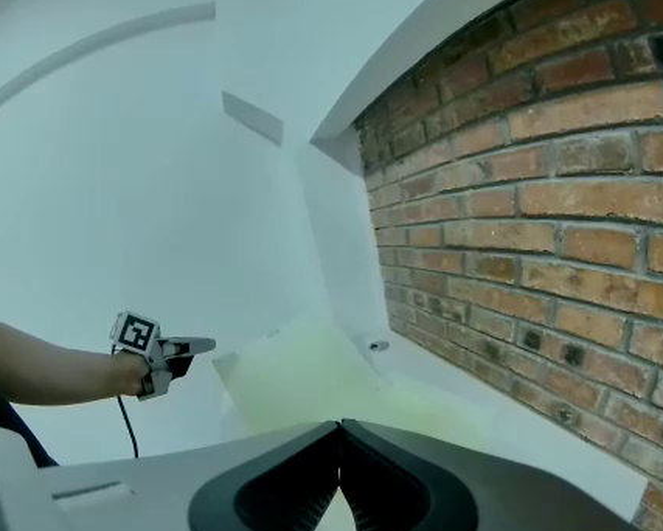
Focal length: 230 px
[request] Quick one: the surface at (x=426, y=253) or the surface at (x=455, y=275), which is farther out from the camera? Answer in JSON.
[reply] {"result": "surface at (x=426, y=253)"}
[request] So how far away from us is the surface at (x=437, y=471) in this picture? Give it in cm. Answer in JSON.
[reply] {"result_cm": 5.0}
[request] The surface at (x=267, y=123) is less than 42 cm from camera, true? Answer in JSON.
[reply] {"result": false}
[request] Which is at less depth: the surface at (x=253, y=216) or the surface at (x=423, y=298)? Answer in JSON.
[reply] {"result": "surface at (x=423, y=298)"}
[request] what depth is the surface at (x=202, y=416) at
Give it in cm. Answer in JSON.
[reply] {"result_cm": 74.8}
[request] I'm wondering how far the surface at (x=253, y=216) is from the surface at (x=423, y=298). Give it in cm. Answer in JSON.
[reply] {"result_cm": 60.6}
